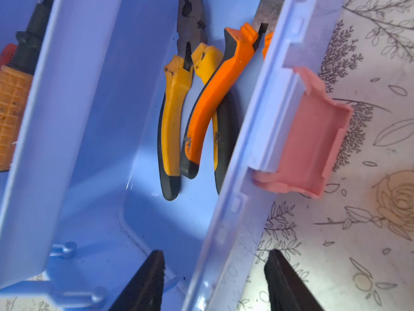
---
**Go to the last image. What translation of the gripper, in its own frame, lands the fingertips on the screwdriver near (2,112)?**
14.1 cm left, 3.8 cm up, 7.6 cm forward

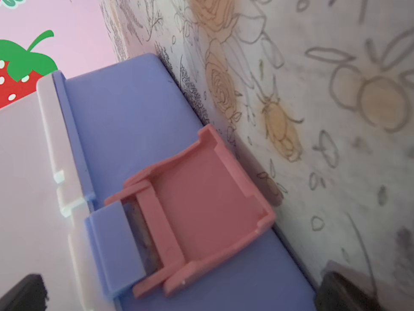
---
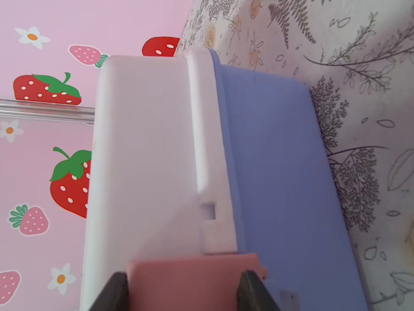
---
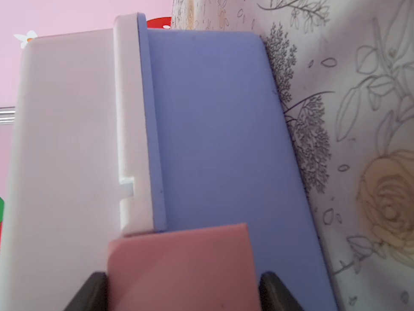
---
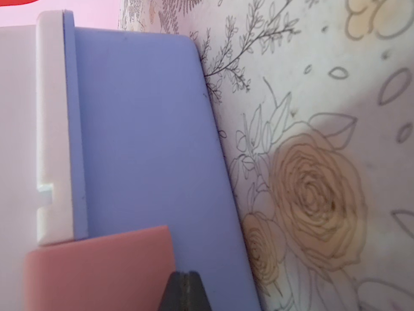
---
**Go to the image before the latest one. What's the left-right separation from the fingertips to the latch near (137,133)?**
1.8 cm left

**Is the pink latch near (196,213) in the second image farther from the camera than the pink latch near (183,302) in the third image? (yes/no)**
Yes

